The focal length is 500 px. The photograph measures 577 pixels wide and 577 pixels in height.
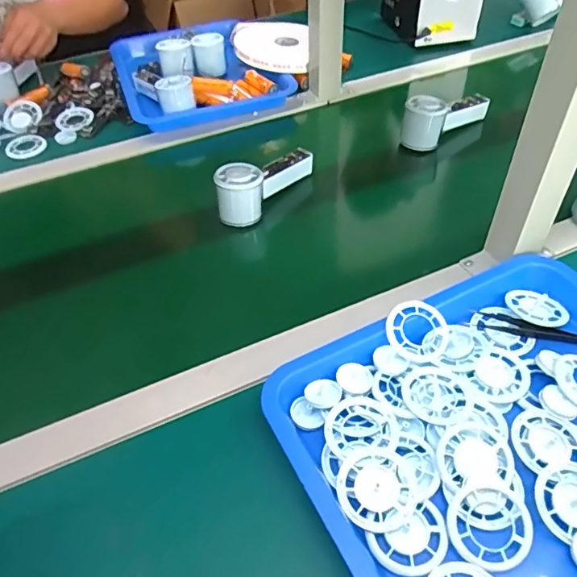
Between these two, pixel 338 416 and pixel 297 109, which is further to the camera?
pixel 297 109

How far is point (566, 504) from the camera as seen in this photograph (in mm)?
362

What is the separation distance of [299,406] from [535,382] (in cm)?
20.4

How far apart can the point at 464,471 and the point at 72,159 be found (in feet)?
2.134

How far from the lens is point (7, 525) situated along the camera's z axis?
1.250 ft

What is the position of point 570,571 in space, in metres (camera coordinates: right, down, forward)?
(0.190, 0.191, 0.339)

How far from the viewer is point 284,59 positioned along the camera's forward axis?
0.856m

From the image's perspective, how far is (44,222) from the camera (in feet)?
2.652

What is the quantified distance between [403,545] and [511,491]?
3.54 inches

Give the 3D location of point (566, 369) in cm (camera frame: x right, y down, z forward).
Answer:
(23.6, 6.9, 42.7)

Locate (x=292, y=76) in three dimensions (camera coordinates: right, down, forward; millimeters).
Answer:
(7, -347, 822)

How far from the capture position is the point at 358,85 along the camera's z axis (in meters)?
0.845

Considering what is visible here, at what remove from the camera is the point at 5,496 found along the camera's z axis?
1.305 feet

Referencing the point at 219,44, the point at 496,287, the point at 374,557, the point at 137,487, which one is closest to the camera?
the point at 374,557

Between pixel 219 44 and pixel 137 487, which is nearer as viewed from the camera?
pixel 137 487

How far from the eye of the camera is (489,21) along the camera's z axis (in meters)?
0.917

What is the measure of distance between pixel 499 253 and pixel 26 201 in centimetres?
66.3

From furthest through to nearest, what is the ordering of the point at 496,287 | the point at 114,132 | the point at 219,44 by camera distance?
the point at 219,44, the point at 114,132, the point at 496,287

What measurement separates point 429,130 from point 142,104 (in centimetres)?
45.6

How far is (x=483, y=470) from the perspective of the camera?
376 millimetres

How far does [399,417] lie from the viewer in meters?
0.411

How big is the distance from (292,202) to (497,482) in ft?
1.427

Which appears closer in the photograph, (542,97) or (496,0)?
(542,97)
